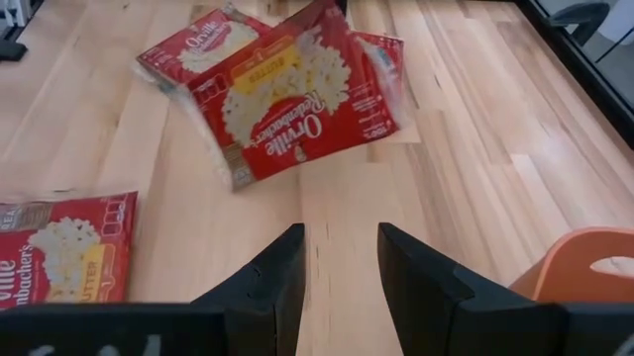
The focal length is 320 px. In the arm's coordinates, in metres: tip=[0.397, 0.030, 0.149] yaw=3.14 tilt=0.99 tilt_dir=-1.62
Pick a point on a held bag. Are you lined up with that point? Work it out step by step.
Held bag: at (287, 104)
Going straight down, the gripper lands at: (314, 329)
Offset right in the image ≈ -0.027 m
Offset up in the image ≈ 0.143 m
Image right, in the arm's axes = (cos(yaw), sin(yaw)) = (cos(3.14), sin(3.14)) = (-1.000, 0.002)
Image up, in the arm's axes = (-sin(yaw), cos(yaw)) = (-0.002, -1.000)
Move = offset right × image right + offset up × image up = -0.027 × (-1.000, 0.002) + 0.143 × (-0.002, -1.000) = (0.027, -0.143) m
Goal = tip + move = (0.397, 0.030) + (0.027, -0.143) = (0.424, -0.113) m
Distance to move = √(0.027² + (-0.143)²) = 0.146 m
Lined up (within 0.02 m)? 0.146 ≥ 0.02, so no
